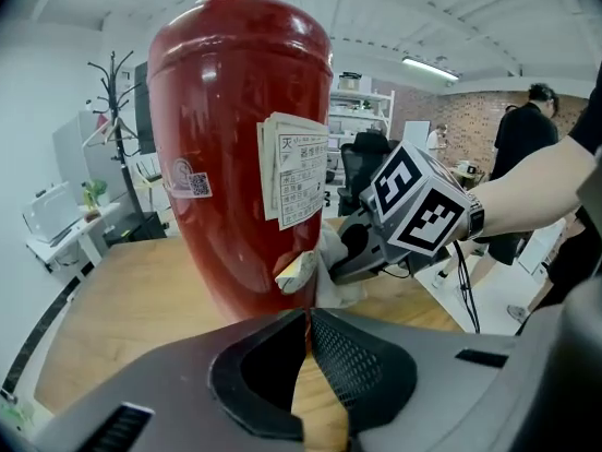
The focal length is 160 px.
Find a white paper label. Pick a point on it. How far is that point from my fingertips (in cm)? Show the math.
Where the fingertips would meet: pixel (318, 297), depth: about 11.0 cm
White paper label: pixel (297, 171), depth: about 8.9 cm
Ahead = object depth - fingertip depth = 8.9 - 11.0 = -2.1 cm
Right of the fingertips: about -1.4 cm
Down from the fingertips: about -8.1 cm
Straight-line distance = sqrt(ahead^2 + right^2 + down^2) = sqrt((-2.1)^2 + (-1.4)^2 + (-8.1)^2) = 8.5 cm
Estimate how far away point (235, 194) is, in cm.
7.9
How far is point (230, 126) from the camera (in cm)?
6.3
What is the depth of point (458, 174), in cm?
251.7
